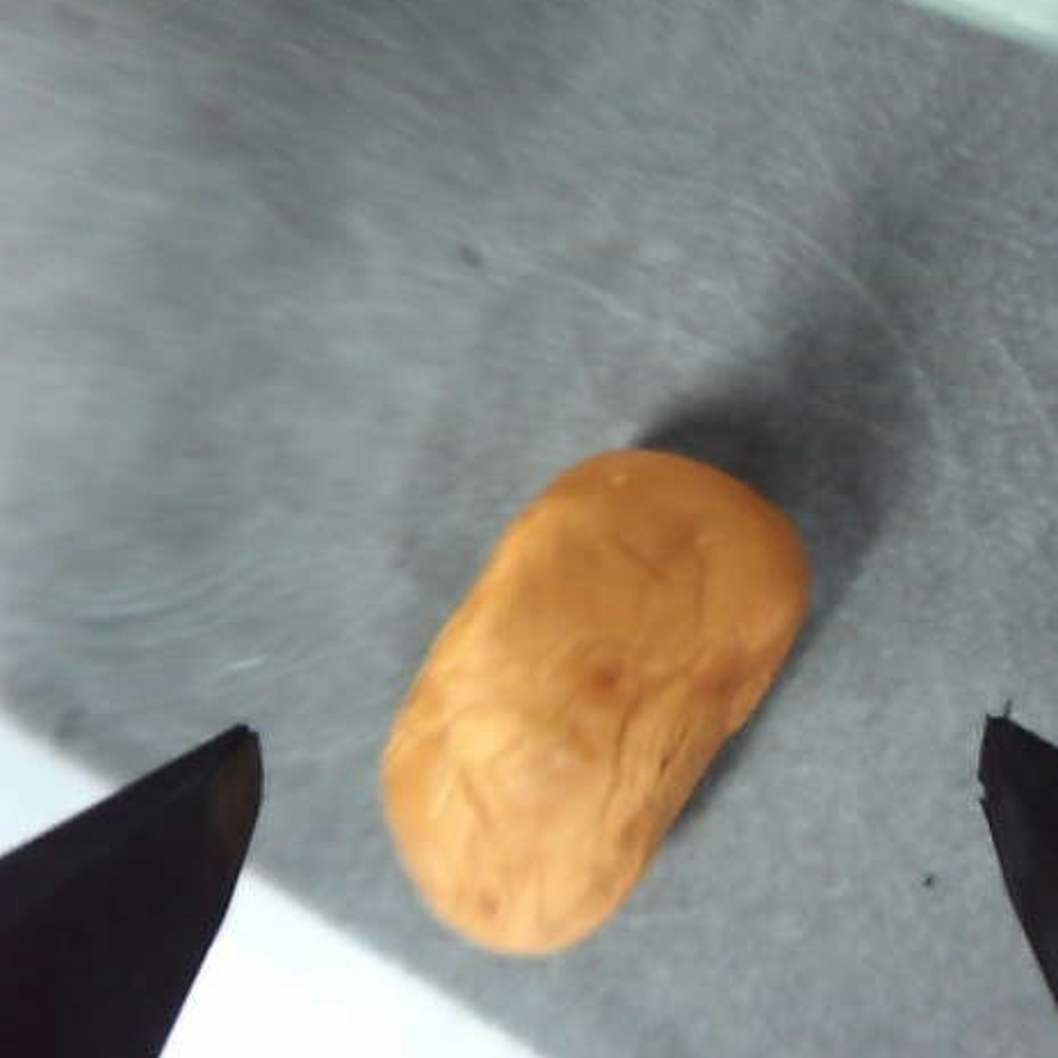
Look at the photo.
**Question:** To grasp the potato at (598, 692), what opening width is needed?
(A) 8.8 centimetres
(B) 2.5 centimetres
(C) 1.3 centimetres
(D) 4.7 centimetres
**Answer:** D

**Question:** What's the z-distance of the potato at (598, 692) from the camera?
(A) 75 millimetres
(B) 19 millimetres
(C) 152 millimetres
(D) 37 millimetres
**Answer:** C

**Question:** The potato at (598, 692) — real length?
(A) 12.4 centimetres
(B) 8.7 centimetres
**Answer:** B

